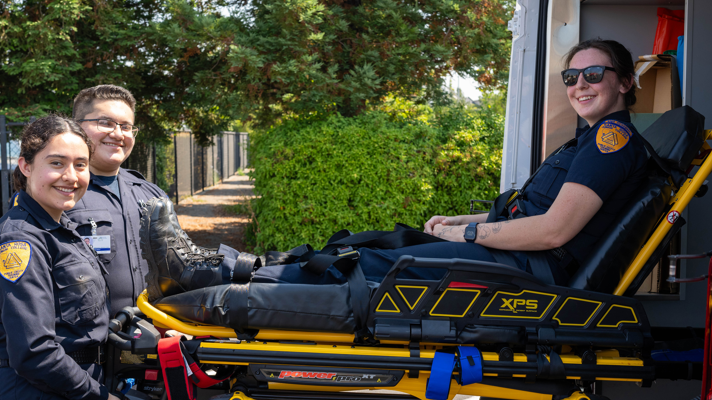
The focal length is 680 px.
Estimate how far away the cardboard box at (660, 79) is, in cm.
381.6
